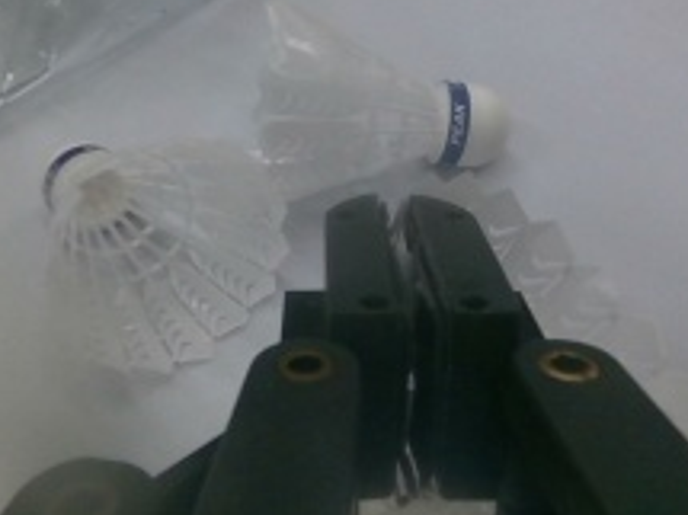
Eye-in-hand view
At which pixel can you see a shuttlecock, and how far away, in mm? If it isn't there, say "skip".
(568, 283), 192 millimetres
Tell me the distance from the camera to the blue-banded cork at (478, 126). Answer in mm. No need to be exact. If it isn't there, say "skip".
204 millimetres.
